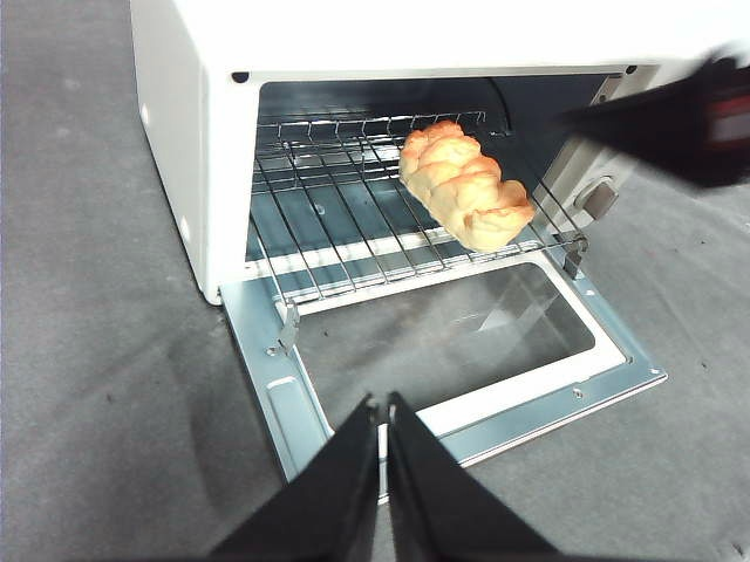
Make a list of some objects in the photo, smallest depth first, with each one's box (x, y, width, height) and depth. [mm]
braided bread loaf: [400, 121, 134, 131], 368 mm
metal wire rack: [246, 111, 339, 193], 449 mm
white toaster oven: [131, 0, 573, 479], 498 mm

